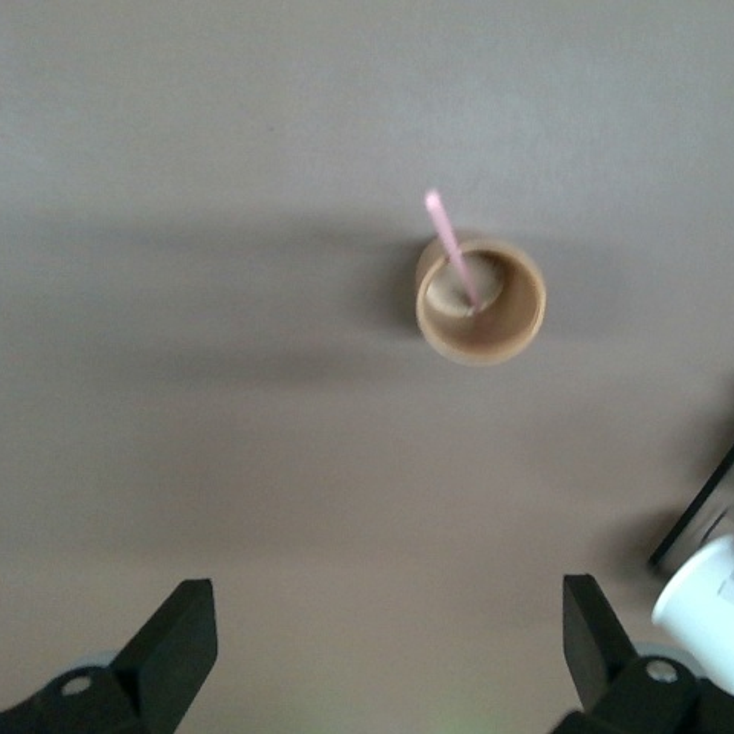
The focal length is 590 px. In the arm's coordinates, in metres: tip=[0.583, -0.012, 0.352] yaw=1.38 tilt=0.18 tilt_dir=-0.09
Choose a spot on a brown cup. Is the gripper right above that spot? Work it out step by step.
Brown cup: at (487, 306)
Where the gripper would land: (405, 320)
Gap right in the image ~ 0.066 m
Gap up in the image ~ 0.015 m
Image right, in the arm's axes = (cos(yaw), sin(yaw)) = (cos(1.38), sin(1.38)) = (0.190, 0.982)
Image up, in the arm's axes = (-sin(yaw), cos(yaw)) = (-0.982, 0.190)
Move = gap right * image right + gap up * image up = 0.066 * (0.190, 0.982) + 0.015 * (-0.982, 0.190) = (-0.002, 0.068) m
Goal = tip + move = (0.583, -0.012) + (-0.002, 0.068) = (0.581, 0.056) m
Distance to move = sqrt((-0.002)**2 + 0.068**2) = 0.068 m
Lined up (within 0.02 m)? 0.068 >= 0.02, so no
